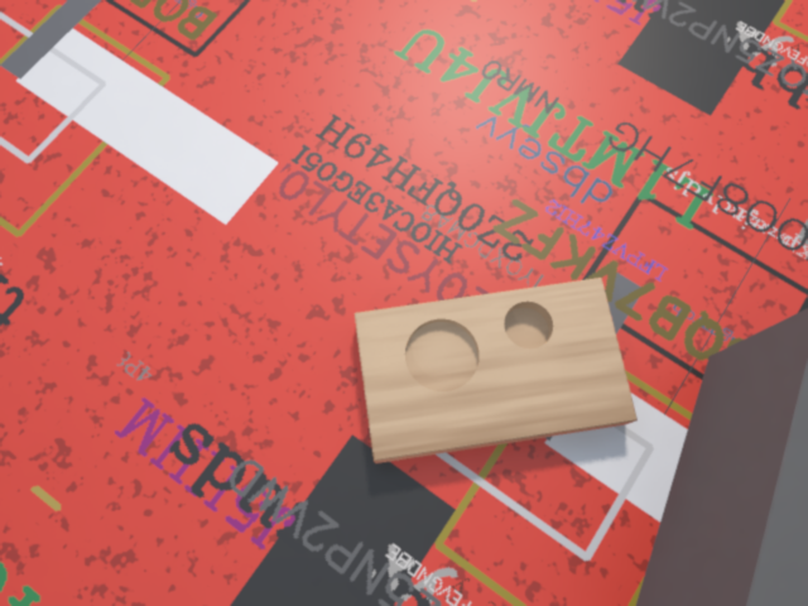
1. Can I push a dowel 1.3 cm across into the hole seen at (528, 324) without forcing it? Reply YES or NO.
YES
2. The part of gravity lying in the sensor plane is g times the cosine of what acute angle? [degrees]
73°
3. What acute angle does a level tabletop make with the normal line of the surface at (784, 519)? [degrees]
90°
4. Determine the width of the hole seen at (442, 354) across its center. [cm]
2.9 cm
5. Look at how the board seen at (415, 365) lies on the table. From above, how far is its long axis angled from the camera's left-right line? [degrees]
9°
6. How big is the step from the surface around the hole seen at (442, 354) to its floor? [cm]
0.5 cm
